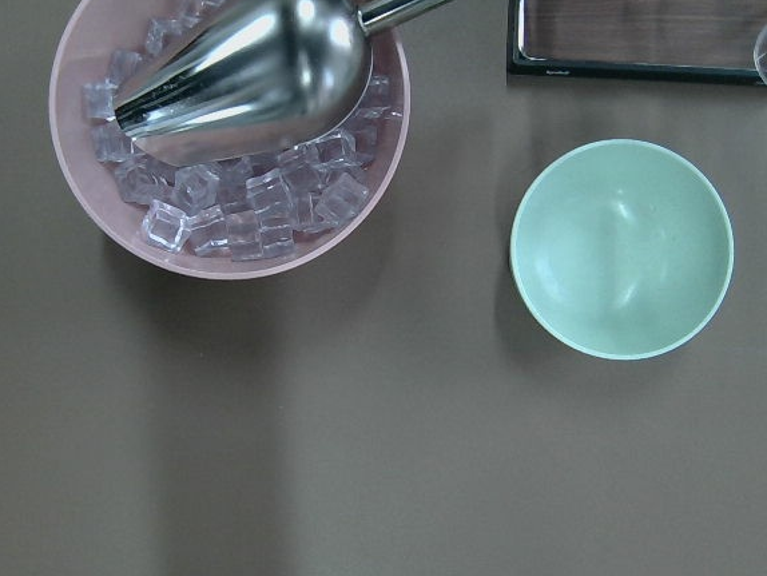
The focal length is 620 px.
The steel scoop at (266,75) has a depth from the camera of 0.33 m.
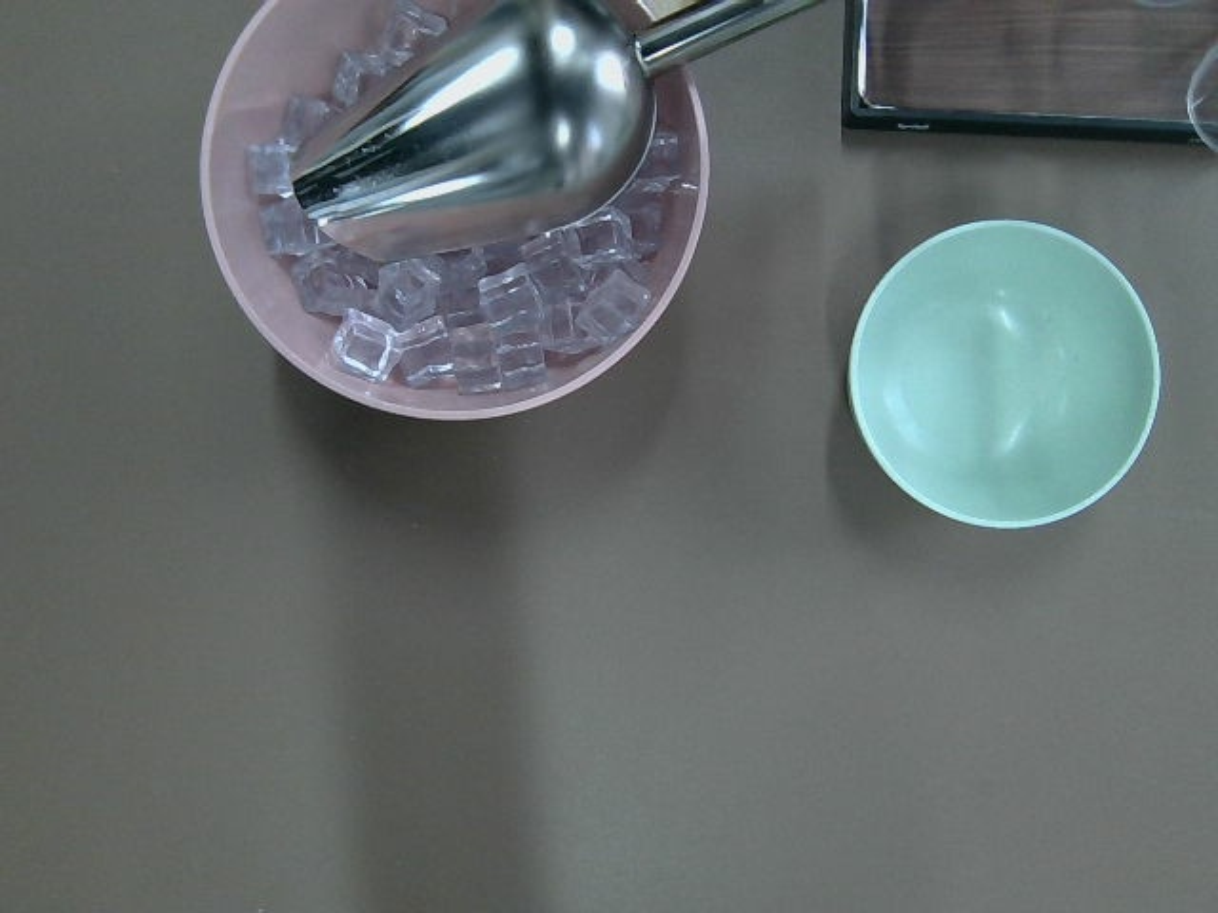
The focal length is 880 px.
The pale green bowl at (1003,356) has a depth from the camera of 0.43 m.
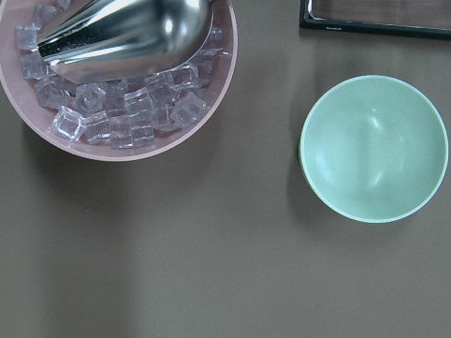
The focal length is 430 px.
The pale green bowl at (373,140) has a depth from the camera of 0.44 m.
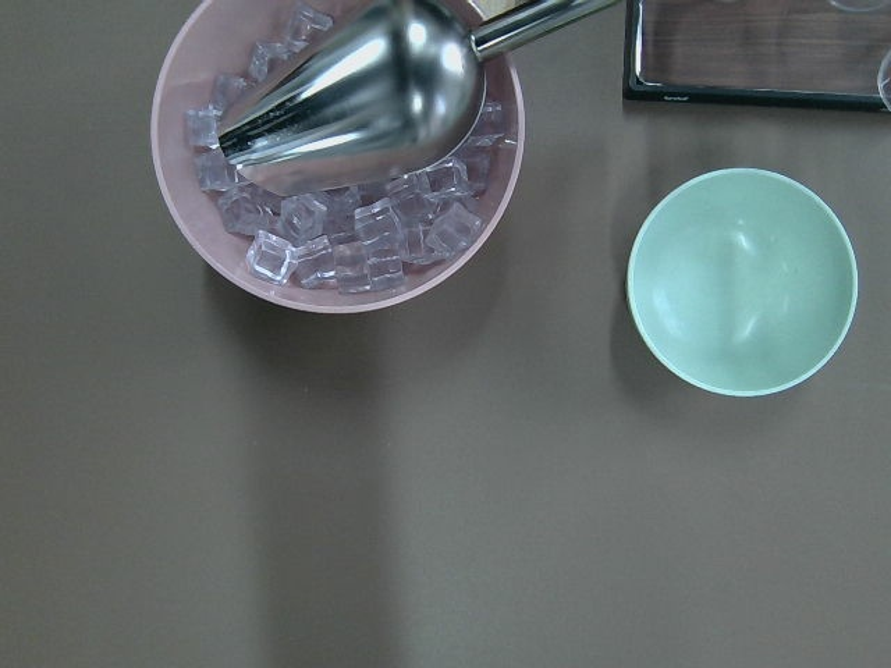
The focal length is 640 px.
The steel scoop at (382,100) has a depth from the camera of 0.33 m.
